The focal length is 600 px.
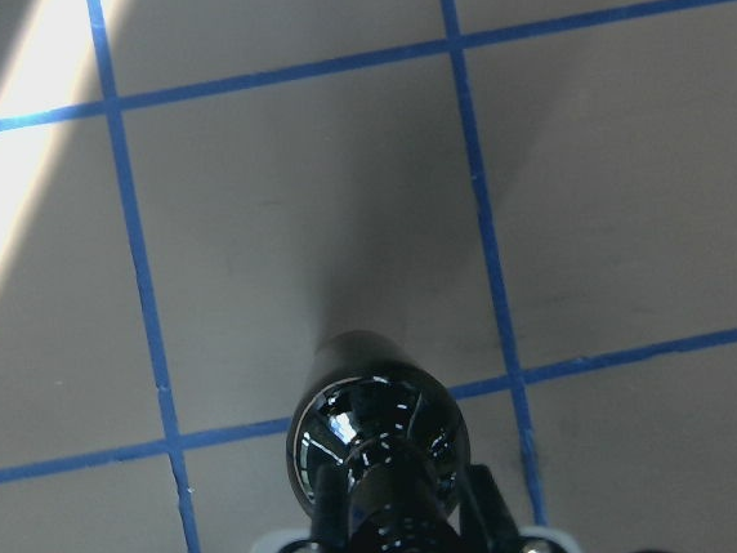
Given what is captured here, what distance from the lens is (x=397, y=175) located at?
0.42 m

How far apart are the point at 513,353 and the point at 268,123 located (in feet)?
0.79

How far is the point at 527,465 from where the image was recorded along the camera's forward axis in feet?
1.44

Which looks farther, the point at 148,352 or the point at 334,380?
the point at 148,352

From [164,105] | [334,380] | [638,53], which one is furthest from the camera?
[638,53]

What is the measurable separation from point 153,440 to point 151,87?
9.68 inches

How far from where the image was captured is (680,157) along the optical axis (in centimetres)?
44.2

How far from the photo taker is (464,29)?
0.42 m

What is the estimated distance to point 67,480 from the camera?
41.2cm

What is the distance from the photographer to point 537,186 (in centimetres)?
43.3

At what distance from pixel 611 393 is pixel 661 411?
42 mm

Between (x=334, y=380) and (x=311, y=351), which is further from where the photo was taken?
(x=311, y=351)

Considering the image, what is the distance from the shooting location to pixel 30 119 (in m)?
0.40

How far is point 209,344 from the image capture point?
41.8 centimetres

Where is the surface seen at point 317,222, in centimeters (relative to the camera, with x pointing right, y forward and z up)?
(-3.6, 42.1, 3.8)

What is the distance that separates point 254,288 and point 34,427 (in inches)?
7.13

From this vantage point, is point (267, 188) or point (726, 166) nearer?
point (267, 188)

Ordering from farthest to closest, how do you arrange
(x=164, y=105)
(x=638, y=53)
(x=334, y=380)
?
(x=638, y=53)
(x=164, y=105)
(x=334, y=380)

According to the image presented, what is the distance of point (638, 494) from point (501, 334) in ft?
0.53

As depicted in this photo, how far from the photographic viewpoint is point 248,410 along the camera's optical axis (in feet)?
1.38

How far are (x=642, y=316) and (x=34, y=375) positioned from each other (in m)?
0.44

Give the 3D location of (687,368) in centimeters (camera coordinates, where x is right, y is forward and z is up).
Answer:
(23.8, 44.7, -6.8)

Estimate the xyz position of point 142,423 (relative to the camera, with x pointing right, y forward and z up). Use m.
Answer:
(-0.159, 0.415, -0.103)
